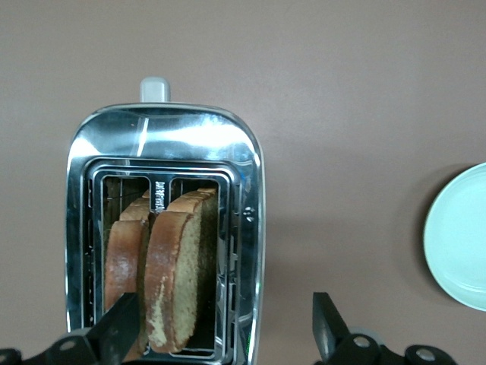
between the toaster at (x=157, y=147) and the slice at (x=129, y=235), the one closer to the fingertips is the slice.
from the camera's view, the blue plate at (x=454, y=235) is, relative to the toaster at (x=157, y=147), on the right.
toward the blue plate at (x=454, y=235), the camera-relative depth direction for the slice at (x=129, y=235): farther
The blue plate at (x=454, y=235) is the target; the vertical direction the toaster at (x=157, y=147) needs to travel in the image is down.
